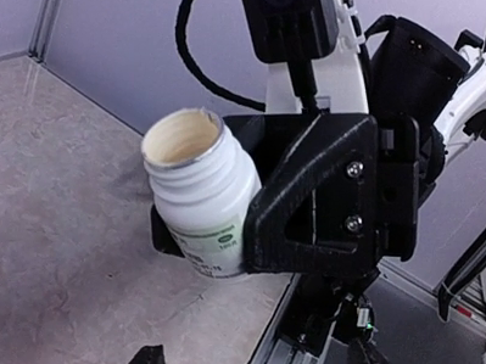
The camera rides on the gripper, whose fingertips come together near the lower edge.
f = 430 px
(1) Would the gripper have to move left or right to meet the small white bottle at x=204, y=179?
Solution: left
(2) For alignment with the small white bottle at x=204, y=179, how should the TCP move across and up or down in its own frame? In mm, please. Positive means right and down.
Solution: (-13, -36)
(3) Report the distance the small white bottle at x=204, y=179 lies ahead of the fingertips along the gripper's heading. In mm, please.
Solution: 26
